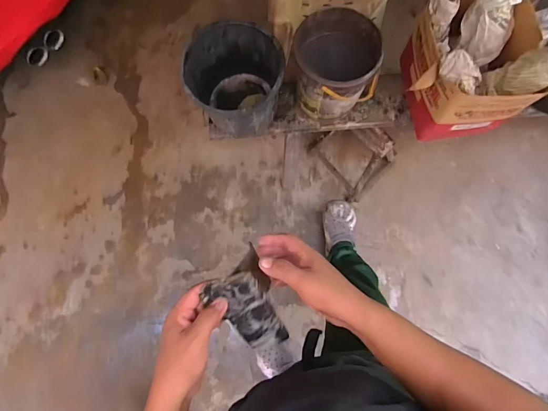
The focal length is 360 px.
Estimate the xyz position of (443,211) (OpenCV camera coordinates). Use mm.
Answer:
(712, 23, 1492)

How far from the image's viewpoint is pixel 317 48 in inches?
38.69

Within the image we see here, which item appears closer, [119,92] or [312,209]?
[312,209]

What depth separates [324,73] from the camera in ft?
3.343

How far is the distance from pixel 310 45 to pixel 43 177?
1286 mm

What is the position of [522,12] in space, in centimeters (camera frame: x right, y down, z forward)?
(62.6, -48.6, 89.5)

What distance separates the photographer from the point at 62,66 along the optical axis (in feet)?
5.213

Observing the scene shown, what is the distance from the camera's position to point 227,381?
1383 mm

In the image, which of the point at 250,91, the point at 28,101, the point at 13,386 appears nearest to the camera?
the point at 250,91

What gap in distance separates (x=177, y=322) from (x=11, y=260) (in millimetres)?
1456

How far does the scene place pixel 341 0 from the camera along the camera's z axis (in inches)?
48.94

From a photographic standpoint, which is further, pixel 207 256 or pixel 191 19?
pixel 191 19

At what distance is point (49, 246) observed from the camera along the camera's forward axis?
149.8cm

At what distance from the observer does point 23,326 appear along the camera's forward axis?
1.425 m

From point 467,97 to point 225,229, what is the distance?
3.235 feet

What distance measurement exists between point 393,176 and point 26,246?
5.186ft

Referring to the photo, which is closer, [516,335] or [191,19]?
[516,335]

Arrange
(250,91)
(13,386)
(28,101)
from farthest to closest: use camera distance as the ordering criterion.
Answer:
(28,101), (13,386), (250,91)

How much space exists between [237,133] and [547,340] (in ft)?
4.634

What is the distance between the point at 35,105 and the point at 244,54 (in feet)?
3.657

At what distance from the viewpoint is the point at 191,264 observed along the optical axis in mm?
1475

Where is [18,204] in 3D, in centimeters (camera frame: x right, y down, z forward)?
(-110.8, -0.6, 153.9)

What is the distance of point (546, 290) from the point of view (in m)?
1.415
